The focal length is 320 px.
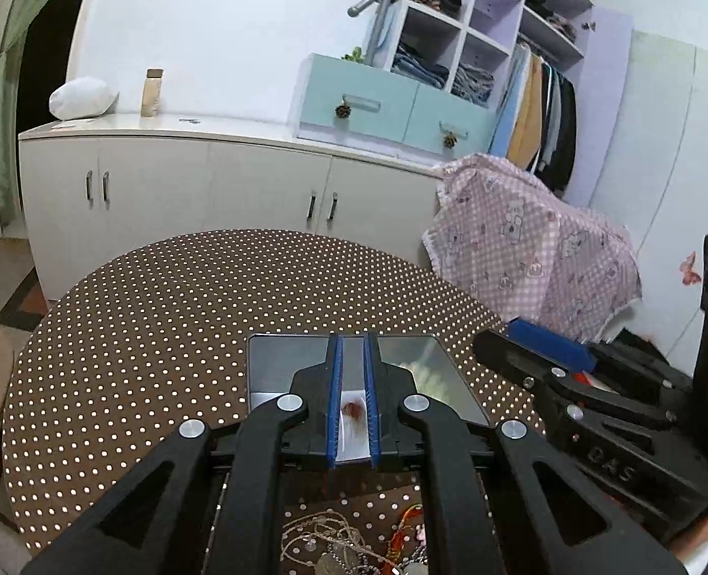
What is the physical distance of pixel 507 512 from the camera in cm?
4.9

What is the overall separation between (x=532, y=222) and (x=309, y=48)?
1082 mm

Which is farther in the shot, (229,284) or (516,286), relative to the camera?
(516,286)

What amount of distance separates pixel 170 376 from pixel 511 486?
244 mm

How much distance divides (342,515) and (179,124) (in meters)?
1.095

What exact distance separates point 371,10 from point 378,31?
0.937 ft

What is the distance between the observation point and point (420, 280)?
1.486 feet

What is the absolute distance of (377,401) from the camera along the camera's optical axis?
0.082 metres

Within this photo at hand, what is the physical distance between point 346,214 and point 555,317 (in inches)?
30.54

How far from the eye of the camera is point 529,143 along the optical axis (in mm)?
1019

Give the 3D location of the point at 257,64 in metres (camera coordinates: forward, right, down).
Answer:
(1.002, -0.395, -0.897)

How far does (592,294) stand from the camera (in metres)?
0.862

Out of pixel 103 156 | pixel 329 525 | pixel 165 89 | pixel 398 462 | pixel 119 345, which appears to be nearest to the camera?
pixel 398 462

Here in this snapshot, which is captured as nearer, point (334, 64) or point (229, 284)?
point (229, 284)

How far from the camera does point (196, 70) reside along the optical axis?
37.02 inches

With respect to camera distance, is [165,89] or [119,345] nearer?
[119,345]

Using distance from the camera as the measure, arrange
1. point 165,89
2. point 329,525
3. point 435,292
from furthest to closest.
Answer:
point 165,89 → point 435,292 → point 329,525

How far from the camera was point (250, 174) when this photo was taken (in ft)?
2.792

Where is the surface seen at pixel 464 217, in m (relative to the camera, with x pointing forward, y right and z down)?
(1.025, 0.384, -0.237)

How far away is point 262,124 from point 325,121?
1.100 ft

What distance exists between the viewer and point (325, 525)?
0.155 meters

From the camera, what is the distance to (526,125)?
97.9 cm

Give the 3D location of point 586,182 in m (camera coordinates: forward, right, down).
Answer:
(1.104, 1.078, -0.462)
